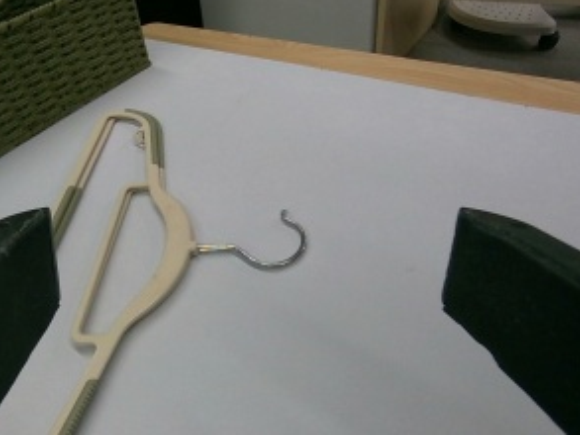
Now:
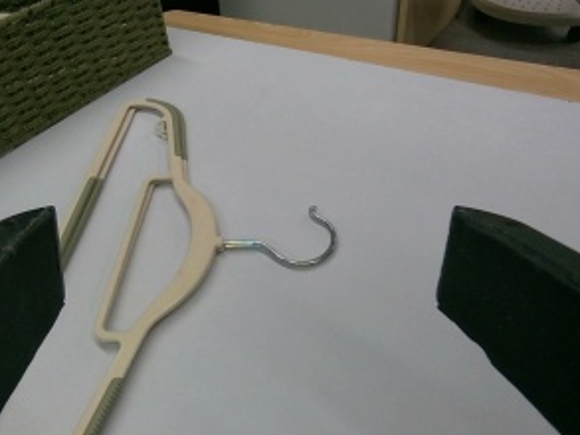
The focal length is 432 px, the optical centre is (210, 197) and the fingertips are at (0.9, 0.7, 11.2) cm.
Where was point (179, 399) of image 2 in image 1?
[153, 398]
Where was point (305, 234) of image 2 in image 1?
[277, 237]
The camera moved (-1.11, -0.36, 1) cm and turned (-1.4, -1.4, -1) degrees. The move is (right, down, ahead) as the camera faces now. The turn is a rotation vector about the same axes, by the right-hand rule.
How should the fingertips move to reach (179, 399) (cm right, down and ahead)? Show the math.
Match in image 1: (153, 398)
Lens distortion: small
Without the rotation = (153, 398) rotated by (1.4, 1.4, 1) degrees = (161, 384)
Parallax in x = 161 - 179 = -18 px
Pixels from centre = 161 - 210 = -49 px
Depth = (focal length * move right - pixels from centre * move ahead) / parallax = (432 * (-1.11) - (-49) * 1) / (-18) = (-479.52 - (-49)) / (-18) = -430.52 / (-18) = 23.9 cm
Right of the camera = (x - centre x) * depth / focal length = (179 - 210) * 23.9 / 432 = -1.7 cm
Down from the camera = (y - centre y) * depth / focal length = (399 - 197) * 23.9 / 432 = 11.2 cm
From the fingertips = (right, down, depth) - fingertips = (-1.7, 11.2, 23.9) - (0.9, 0.7, 11.2) = (-2.6, 10.5, 12.7) cm
Would the fingertips close on that exact spot? no
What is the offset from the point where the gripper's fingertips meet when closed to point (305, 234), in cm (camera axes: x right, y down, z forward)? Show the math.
Match in image 1: (277, 237)
Lens distortion: small
Without the rotation = (277, 237) rotated by (1.4, 1.4, 1) degrees = (287, 228)
Parallax in x = 287 - 305 = -18 px
Pixels from centre = 287 - 210 = 77 px
Depth = (focal length * move right - pixels from centre * move ahead) / parallax = (432 * (-1.11) - 77 * 1) / (-18) = (-479.52 - 77) / (-18) = -556.52 / (-18) = 30.9 cm
Right of the camera = (x - centre x) * depth / focal length = (305 - 210) * 30.9 / 432 = 6.8 cm
Down from the camera = (y - centre y) * depth / focal length = (234 - 197) * 30.9 / 432 = 2.6 cm
From the fingertips = (right, down, depth) - fingertips = (6.8, 2.6, 30.9) - (0.9, 0.7, 11.2) = (5.9, 1.9, 19.7) cm
Would the fingertips close on that exact spot? no
